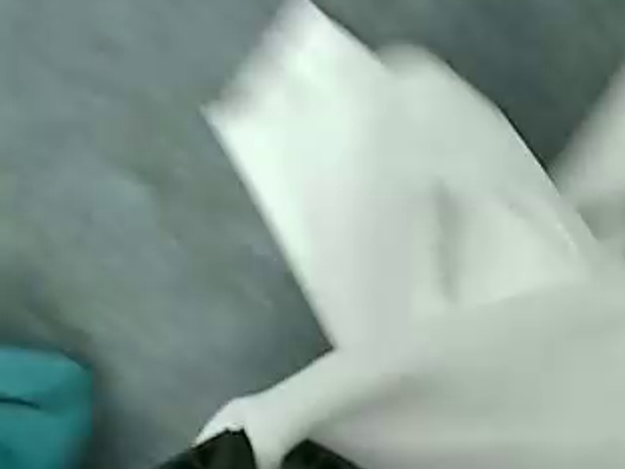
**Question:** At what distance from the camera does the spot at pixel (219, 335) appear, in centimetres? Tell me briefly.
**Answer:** Approximately 27.2cm.

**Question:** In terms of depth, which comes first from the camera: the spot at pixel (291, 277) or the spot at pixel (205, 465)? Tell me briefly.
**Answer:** The spot at pixel (205, 465) is nearer the lens.

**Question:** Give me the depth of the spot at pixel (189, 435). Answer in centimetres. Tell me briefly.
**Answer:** 26.9cm or so.

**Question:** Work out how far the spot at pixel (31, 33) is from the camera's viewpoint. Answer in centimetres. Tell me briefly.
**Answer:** Somewhere near 28.7cm.

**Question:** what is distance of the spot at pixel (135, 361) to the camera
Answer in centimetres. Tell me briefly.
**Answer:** Around 27.6cm.

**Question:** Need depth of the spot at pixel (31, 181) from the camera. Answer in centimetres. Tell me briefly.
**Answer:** The depth is 28.6cm.

